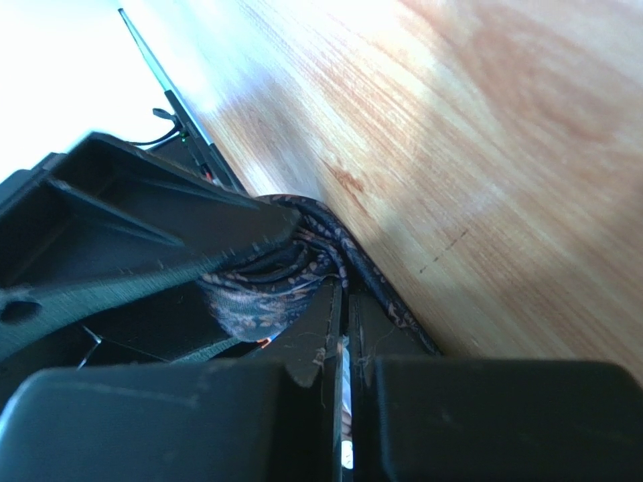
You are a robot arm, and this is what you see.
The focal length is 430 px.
Give me the range from the camera to the point at (453, 300). In inches, please.
3.6 in
Please tell me the depth of the point at (538, 280) as seen from the camera. In inches, please.
2.3 in
What is the direct line distance between the point at (181, 175) and the point at (154, 37)? In inches, please.
12.9 in
is the point at (222, 337) further away than 10 in from cam
Answer yes or no.
no
From the camera, how far is the point at (249, 235)? In inches, please.
5.5 in
Has the point at (493, 288) got more than 1.5 in of space between it and the camera? Answer yes or no.
yes
Is the point at (181, 175) more remote from the camera than the point at (154, 37)? Answer yes or no.
no
